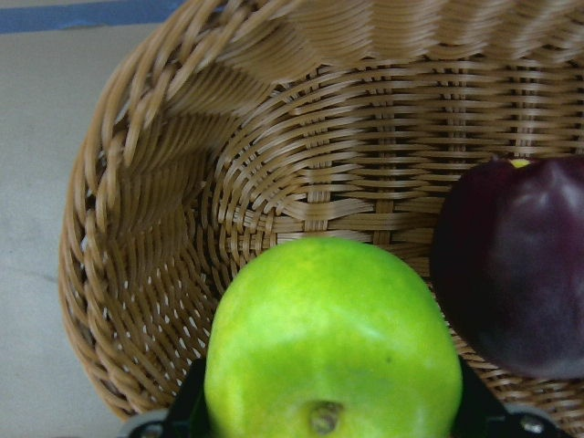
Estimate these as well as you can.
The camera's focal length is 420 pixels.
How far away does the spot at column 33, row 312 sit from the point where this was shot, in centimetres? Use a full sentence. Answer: From the viewpoint of this photo, the spot at column 33, row 312 is 22.5cm away.
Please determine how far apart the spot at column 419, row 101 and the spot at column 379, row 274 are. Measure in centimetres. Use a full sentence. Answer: The distance of the spot at column 419, row 101 from the spot at column 379, row 274 is about 9.4cm.
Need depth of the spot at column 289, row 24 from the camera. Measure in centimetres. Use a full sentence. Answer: The spot at column 289, row 24 appears at a camera distance of 13.8cm.
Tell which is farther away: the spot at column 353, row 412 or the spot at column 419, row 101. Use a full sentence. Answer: When the spot at column 353, row 412 and the spot at column 419, row 101 are compared by camera distance, the farther is the spot at column 419, row 101.
